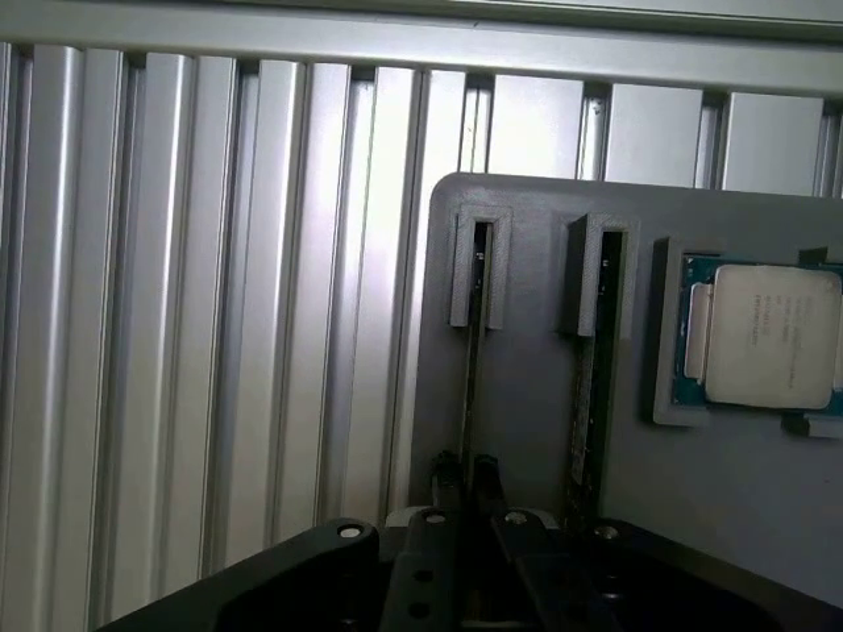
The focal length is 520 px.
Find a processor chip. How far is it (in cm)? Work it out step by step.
Position in the image: (771, 337)
Endpoints: (757, 408), (768, 264)
Apparent span = √((768 - 757)² + (408 - 264)²) = 144 px
Physical span ≈ 4.2 cm
Distance from the camera = focal length × physical span / apparent span = 520 × 4.2 / 144 = 15.2 cm
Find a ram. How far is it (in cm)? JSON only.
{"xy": [469, 356], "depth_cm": 16.3}
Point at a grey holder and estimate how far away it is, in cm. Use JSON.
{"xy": [526, 396], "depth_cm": 16.6}
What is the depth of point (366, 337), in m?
0.18
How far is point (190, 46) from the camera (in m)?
0.18
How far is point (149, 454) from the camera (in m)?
0.18
